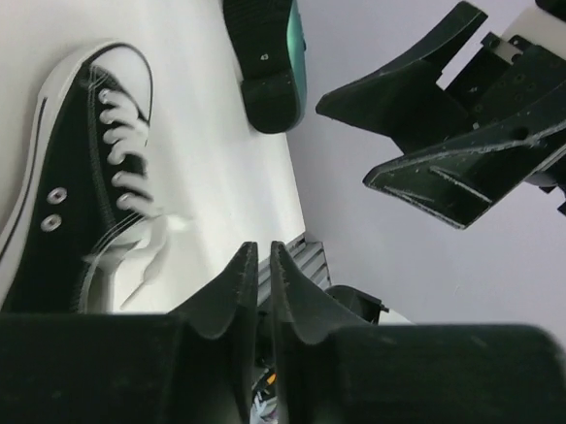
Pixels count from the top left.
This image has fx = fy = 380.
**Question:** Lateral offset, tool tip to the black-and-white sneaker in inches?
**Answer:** 4.2 in left.

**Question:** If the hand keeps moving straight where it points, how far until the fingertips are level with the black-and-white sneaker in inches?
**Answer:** 2.3 in.

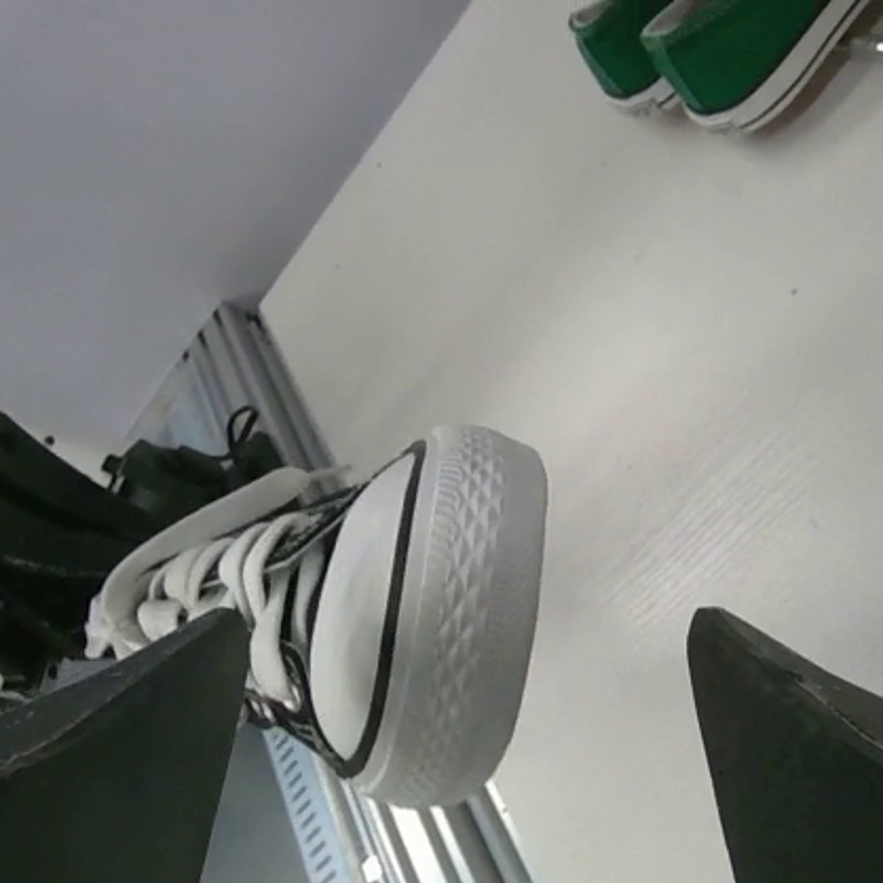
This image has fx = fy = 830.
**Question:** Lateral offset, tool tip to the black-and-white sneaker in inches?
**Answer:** 0.7 in left.

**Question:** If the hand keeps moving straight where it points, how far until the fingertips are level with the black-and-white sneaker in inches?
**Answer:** 0.7 in.

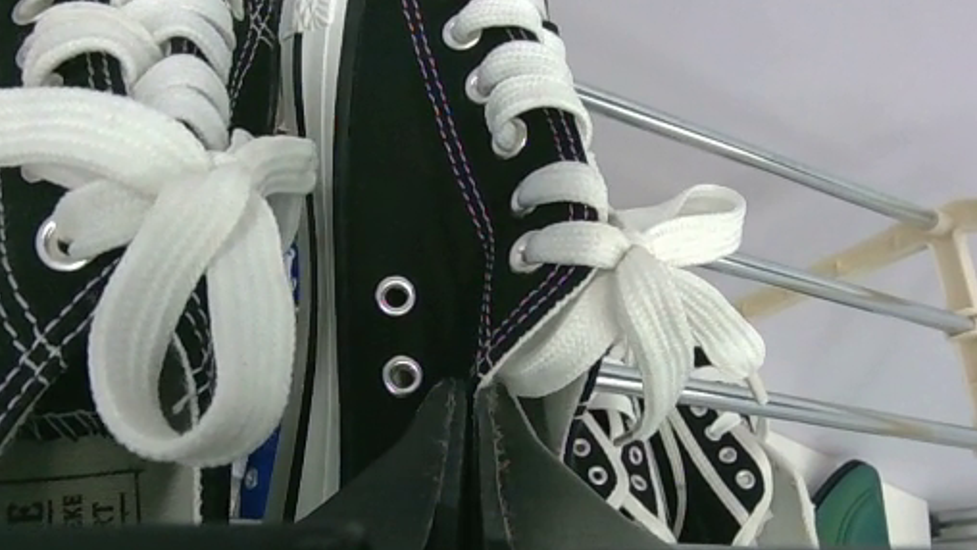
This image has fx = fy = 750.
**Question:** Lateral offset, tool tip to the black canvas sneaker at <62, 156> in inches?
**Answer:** 2.3 in left.

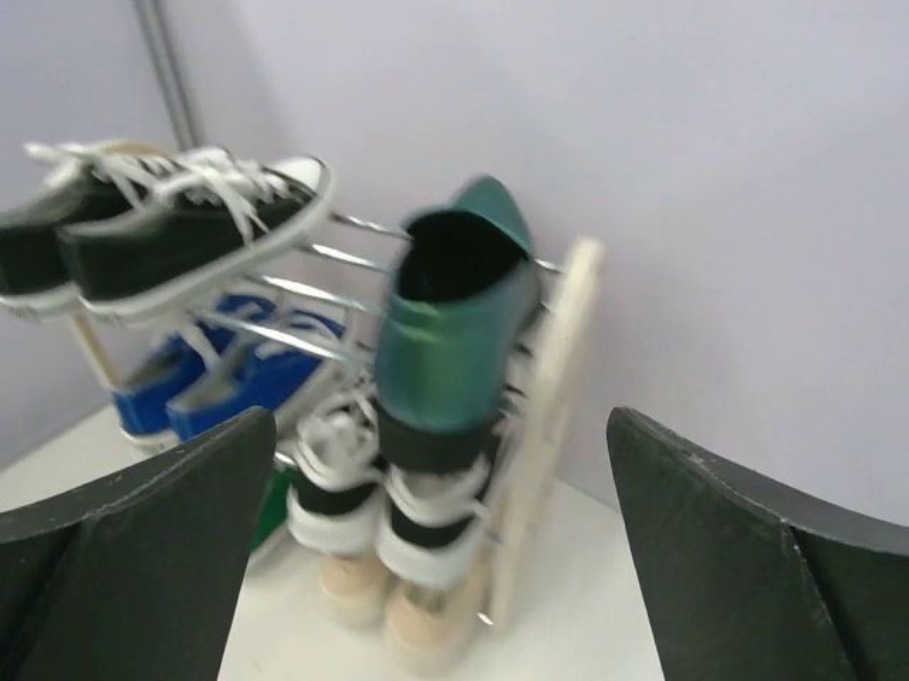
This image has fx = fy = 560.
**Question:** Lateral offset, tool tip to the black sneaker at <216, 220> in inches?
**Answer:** 7.2 in left.

